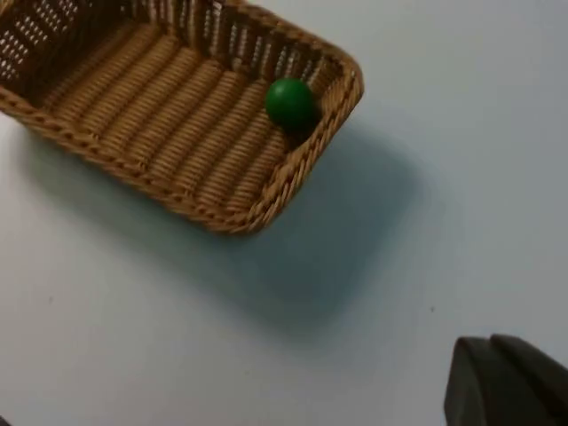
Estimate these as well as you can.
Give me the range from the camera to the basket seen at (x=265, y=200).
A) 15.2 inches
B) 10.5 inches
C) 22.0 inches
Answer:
A) 15.2 inches
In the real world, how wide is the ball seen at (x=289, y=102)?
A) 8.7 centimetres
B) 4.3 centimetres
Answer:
B) 4.3 centimetres
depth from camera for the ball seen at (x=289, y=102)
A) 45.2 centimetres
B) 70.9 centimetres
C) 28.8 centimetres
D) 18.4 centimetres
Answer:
A) 45.2 centimetres
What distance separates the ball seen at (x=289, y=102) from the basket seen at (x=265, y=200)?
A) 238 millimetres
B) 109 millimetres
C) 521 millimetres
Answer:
B) 109 millimetres
